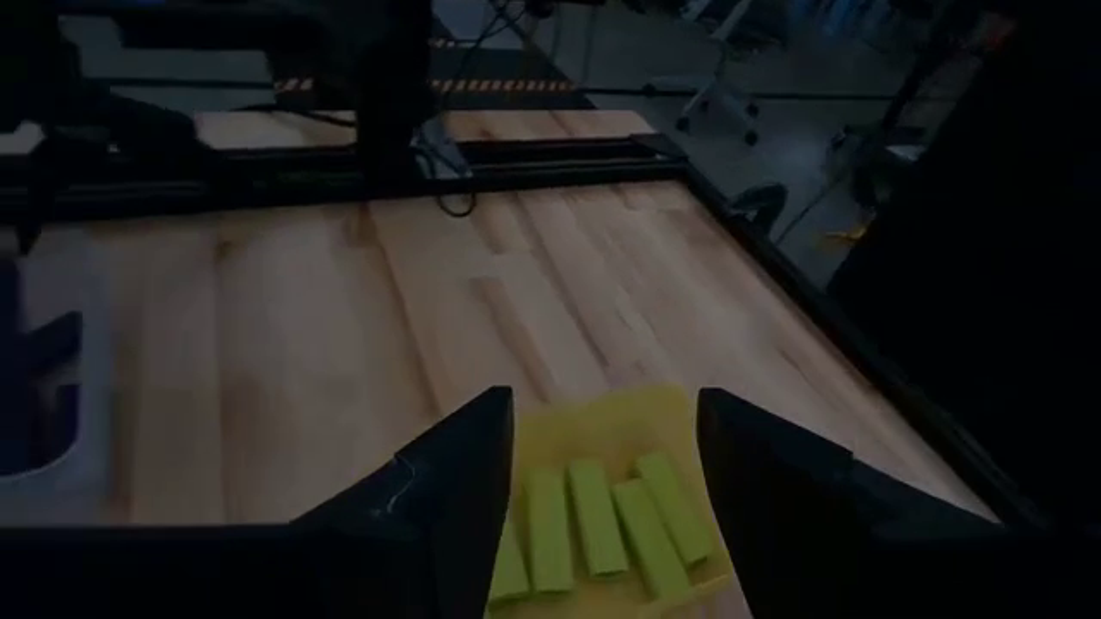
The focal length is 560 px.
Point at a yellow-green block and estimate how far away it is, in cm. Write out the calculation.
Position in the image: (590, 490)
Endpoints: (584, 460), (610, 575)
Span in the image = sqrt((610 - 584)**2 + (575 - 460)**2) = 118 px
Real span ~ 7.6 cm
Depth = focal length * real span / span in the image = 560 * 7.6 / 118 = 36.1 cm
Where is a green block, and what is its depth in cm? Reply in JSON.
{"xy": [656, 552], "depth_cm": 34.3}
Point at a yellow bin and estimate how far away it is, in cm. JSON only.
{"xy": [637, 422], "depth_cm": 39.1}
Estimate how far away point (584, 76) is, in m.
3.05
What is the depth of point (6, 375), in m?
0.34
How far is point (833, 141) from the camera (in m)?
3.20
